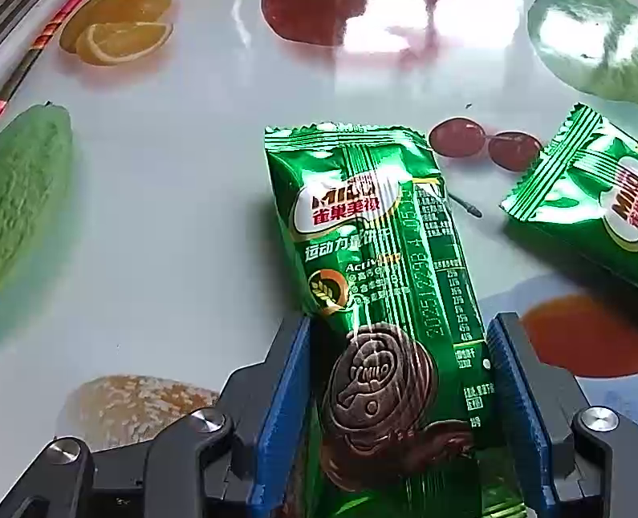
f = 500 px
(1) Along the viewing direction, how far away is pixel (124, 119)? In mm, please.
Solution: 182 millimetres
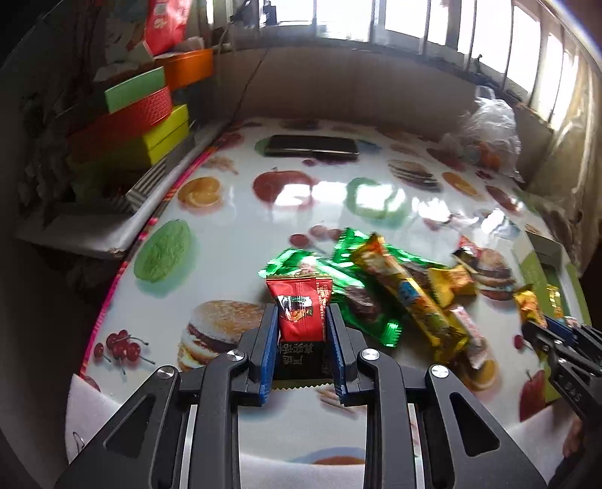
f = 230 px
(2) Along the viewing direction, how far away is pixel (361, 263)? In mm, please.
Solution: 201 millimetres
